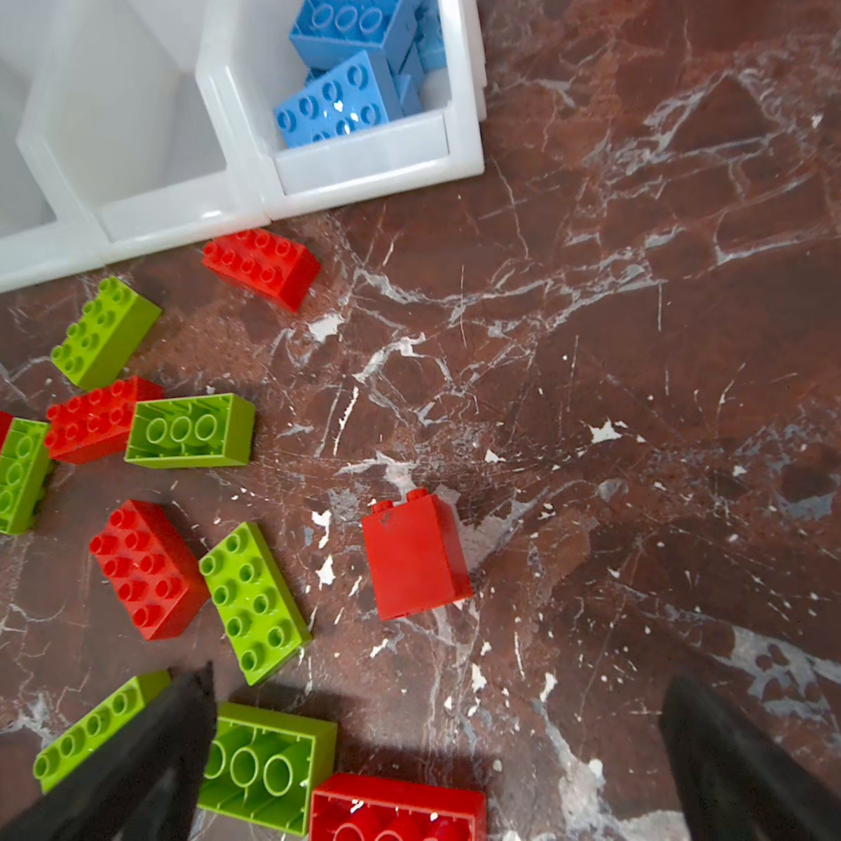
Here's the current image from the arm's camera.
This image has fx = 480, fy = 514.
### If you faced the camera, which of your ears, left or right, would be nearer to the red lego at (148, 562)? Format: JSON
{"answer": "right"}

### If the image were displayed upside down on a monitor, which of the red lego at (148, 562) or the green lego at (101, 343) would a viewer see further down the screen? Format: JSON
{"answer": "the green lego"}

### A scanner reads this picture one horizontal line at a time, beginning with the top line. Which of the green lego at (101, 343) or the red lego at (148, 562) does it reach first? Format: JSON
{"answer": "the green lego"}

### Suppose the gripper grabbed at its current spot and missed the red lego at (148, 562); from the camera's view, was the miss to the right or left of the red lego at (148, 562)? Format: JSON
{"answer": "right"}

